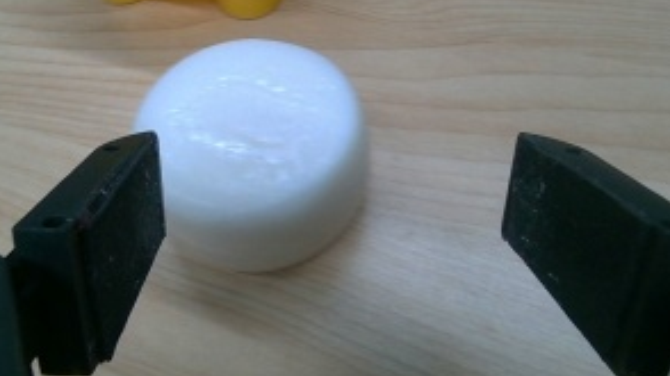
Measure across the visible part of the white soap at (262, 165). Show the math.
Physical size ≈ 6.4 cm
Edges: (226, 44), (292, 262)
Apparent size = √((292 − 226)² + (262 − 44)²) = 228 px
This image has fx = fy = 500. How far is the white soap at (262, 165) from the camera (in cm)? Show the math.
Distance from the camera = focal length × physical size ÷ apparent size = 500 × 6.4 ÷ 228 = 14.0 cm
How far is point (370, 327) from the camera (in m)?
0.132
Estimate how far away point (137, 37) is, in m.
0.210
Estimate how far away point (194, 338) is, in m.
0.136
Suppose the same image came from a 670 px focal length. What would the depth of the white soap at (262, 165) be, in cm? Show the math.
Distance from the camera = focal length × physical size ÷ apparent size = 670 × 6.4 ÷ 228 = 18.8 cm
